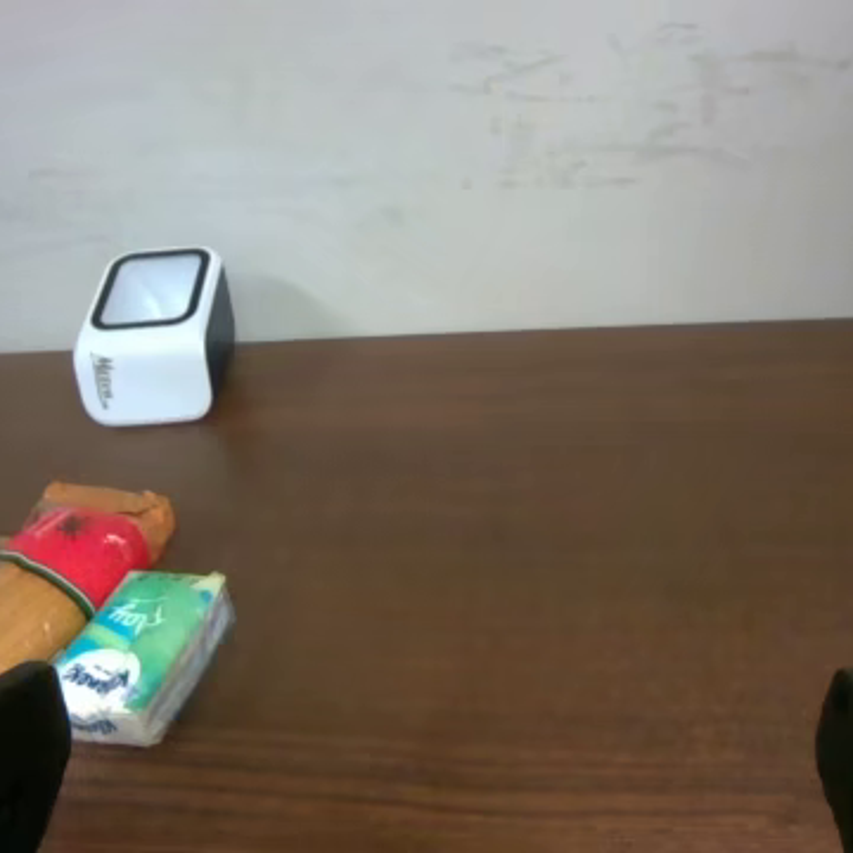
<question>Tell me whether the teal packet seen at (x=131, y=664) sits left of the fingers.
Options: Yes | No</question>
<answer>Yes</answer>
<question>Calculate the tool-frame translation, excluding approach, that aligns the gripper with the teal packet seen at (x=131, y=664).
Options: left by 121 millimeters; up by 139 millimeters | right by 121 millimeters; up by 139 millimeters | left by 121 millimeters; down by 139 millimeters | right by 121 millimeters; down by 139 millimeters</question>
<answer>left by 121 millimeters; down by 139 millimeters</answer>
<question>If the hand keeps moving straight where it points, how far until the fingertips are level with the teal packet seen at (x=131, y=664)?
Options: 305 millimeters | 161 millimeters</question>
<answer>161 millimeters</answer>
